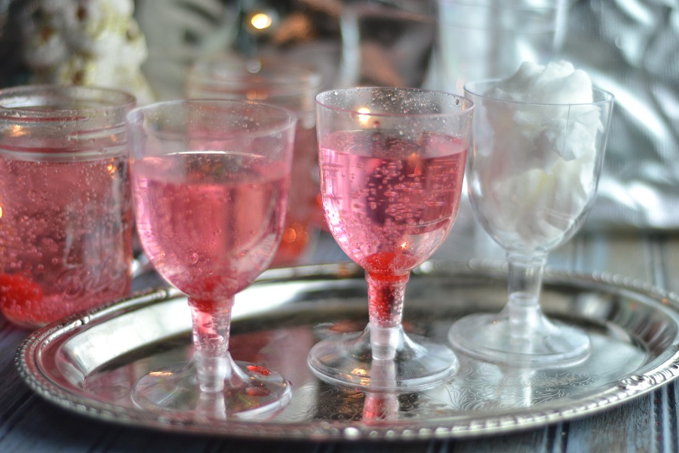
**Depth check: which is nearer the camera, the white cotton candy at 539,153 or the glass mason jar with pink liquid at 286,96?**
the white cotton candy

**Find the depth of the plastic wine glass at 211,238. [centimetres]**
approximately 52.1 cm

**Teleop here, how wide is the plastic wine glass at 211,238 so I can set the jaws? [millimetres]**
approximately 54 mm

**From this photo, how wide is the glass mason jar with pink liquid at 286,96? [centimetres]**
approximately 6.9 cm

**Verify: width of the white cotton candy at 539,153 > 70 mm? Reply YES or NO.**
NO

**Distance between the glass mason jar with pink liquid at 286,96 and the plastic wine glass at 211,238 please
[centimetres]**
approximately 20.7 cm

